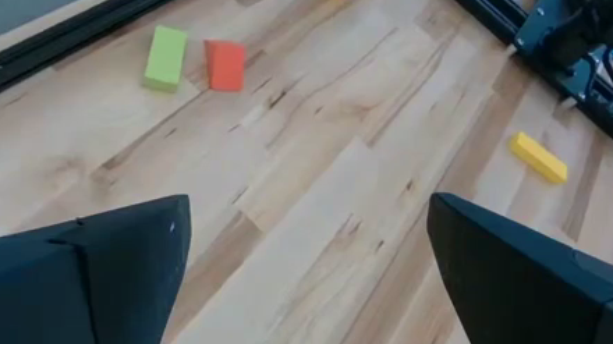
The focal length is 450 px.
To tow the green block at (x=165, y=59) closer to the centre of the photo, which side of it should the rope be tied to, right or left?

Right

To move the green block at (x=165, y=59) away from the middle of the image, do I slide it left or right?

Left

